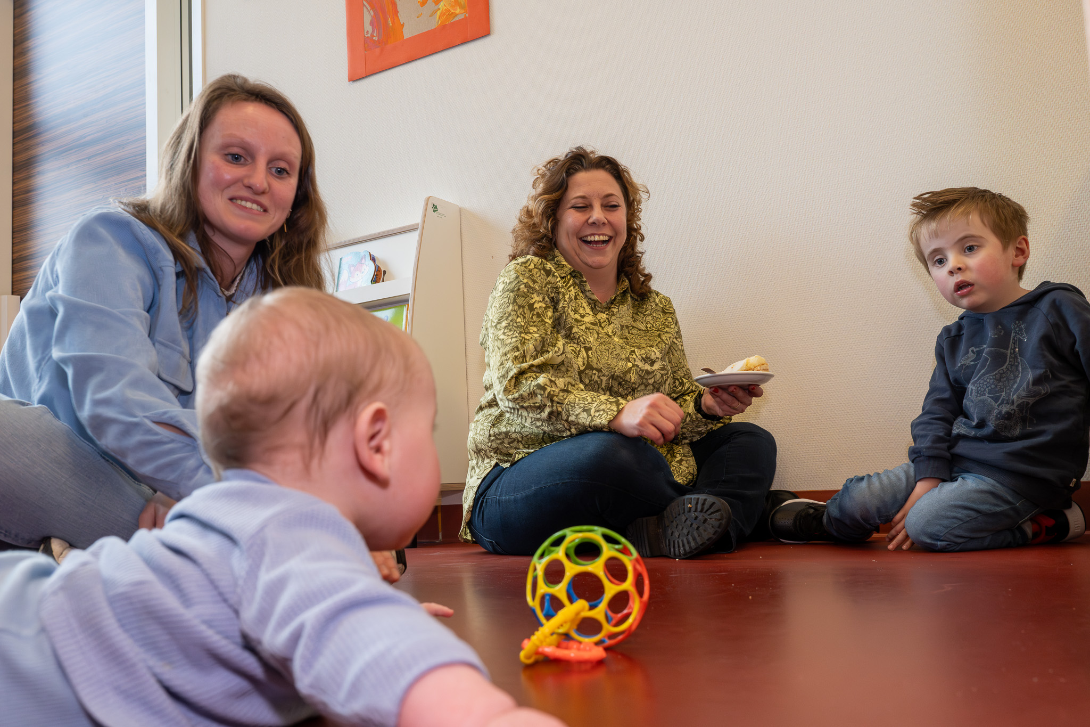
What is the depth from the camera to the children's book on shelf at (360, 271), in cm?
274.8
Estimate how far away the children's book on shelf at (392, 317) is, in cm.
254.9
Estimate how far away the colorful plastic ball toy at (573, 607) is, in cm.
76.7
